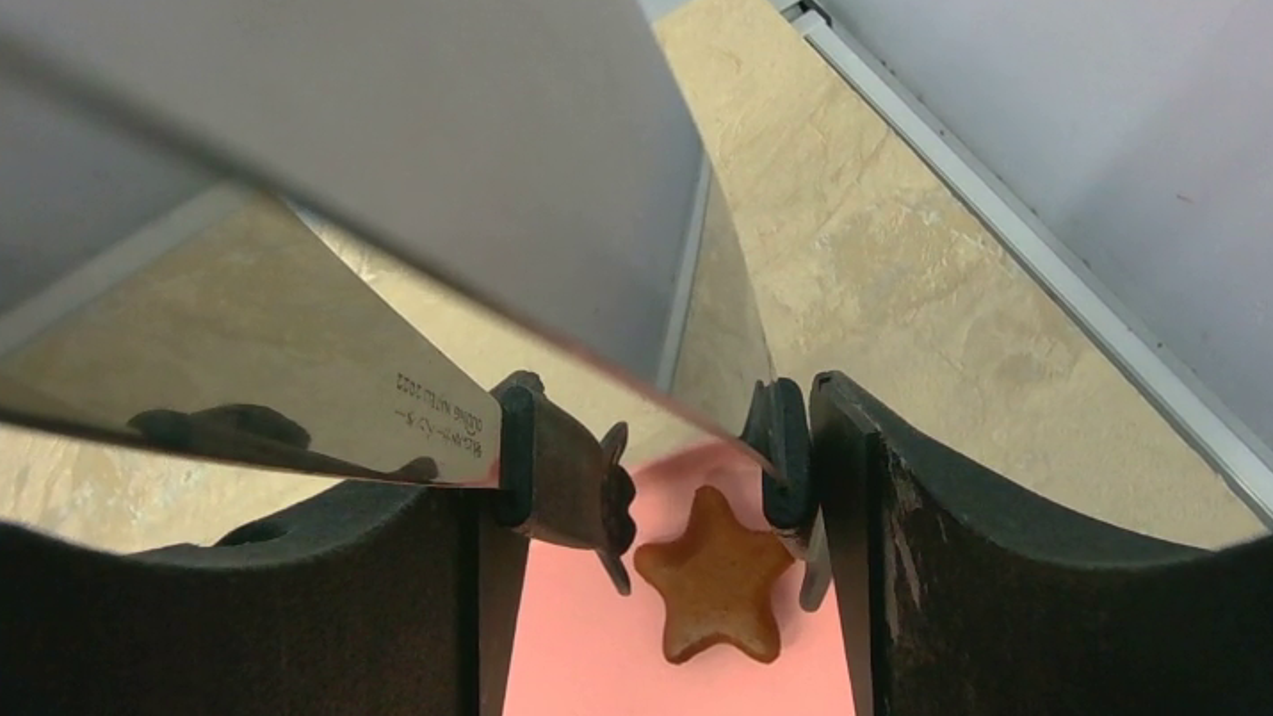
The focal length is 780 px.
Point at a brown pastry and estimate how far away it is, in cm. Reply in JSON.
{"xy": [716, 569], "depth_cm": 22.6}
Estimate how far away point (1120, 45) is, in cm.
22.2
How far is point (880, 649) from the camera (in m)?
0.10
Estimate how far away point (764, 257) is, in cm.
27.3
